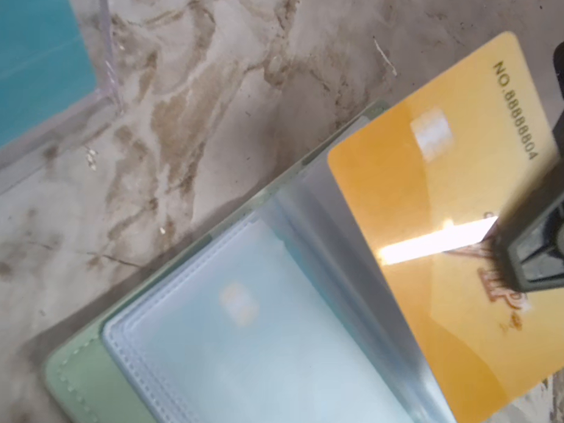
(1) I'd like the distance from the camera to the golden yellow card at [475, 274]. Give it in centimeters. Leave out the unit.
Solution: 11.5
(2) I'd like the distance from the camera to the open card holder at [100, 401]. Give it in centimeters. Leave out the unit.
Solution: 8.8
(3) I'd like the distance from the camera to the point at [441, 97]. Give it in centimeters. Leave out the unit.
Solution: 11.2
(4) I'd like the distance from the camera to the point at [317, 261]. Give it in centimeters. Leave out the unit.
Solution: 13.2
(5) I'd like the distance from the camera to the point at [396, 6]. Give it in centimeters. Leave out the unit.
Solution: 22.7
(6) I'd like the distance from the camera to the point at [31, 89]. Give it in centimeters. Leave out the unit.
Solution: 9.9
